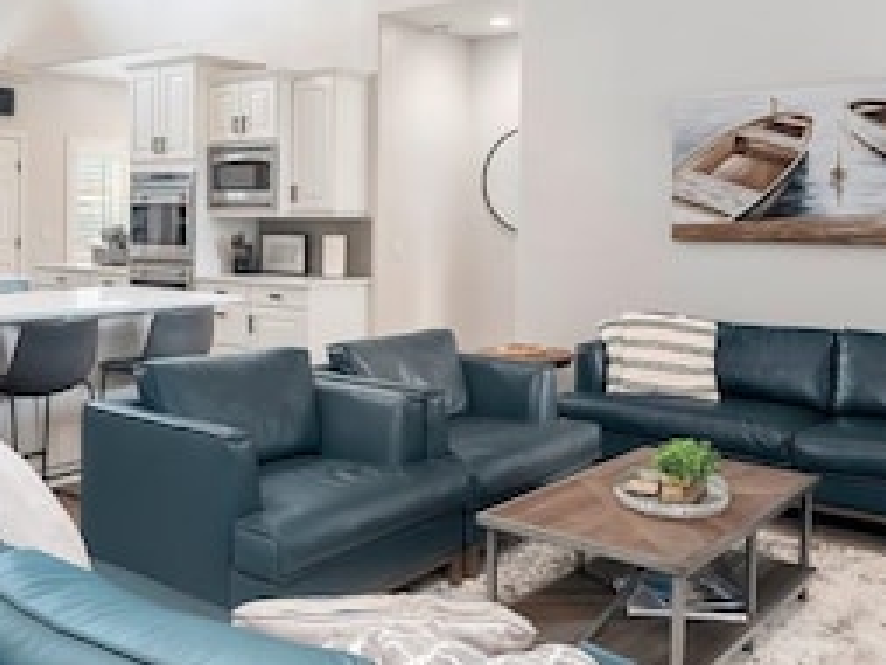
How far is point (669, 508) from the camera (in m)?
3.018
